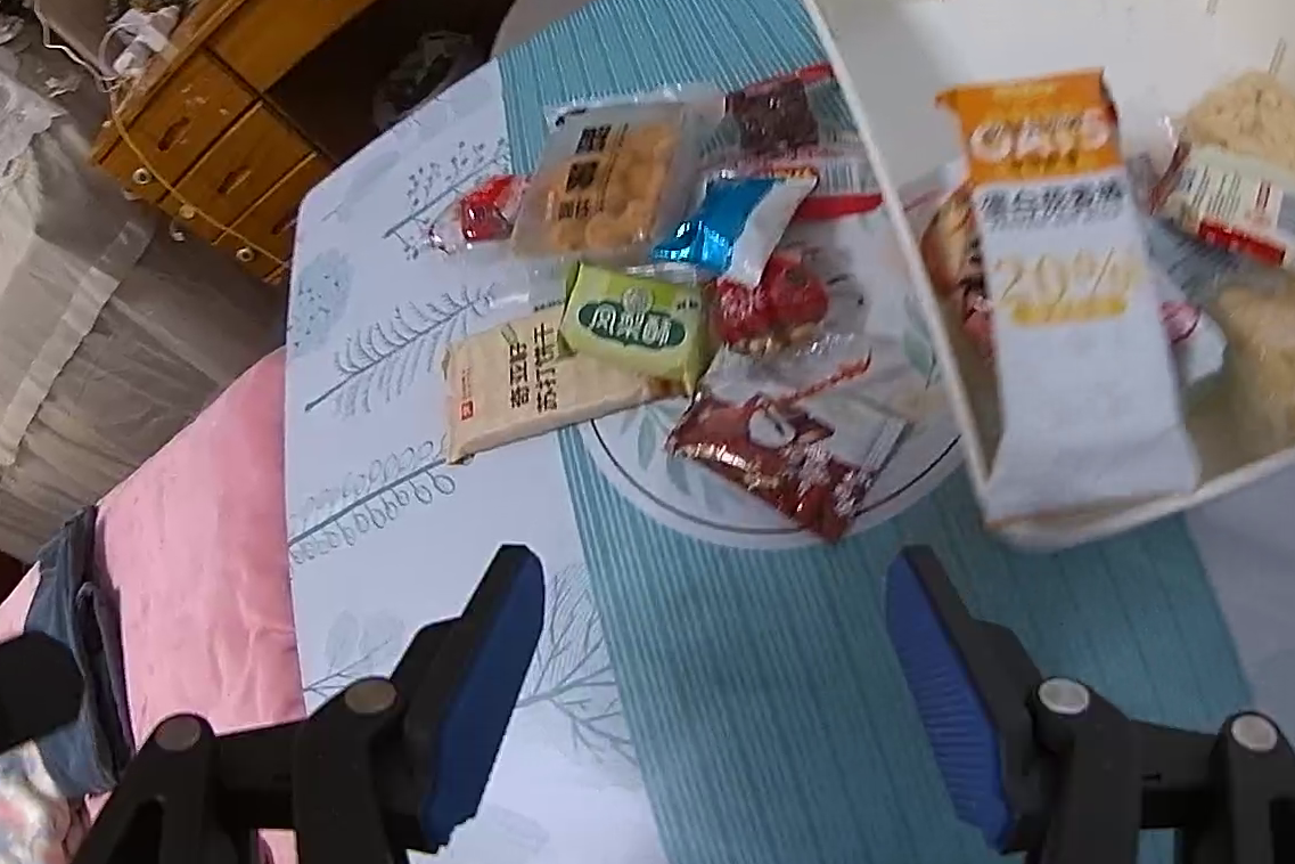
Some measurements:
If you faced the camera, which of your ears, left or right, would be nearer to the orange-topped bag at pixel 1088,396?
left

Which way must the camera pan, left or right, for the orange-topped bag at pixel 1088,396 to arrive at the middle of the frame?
right

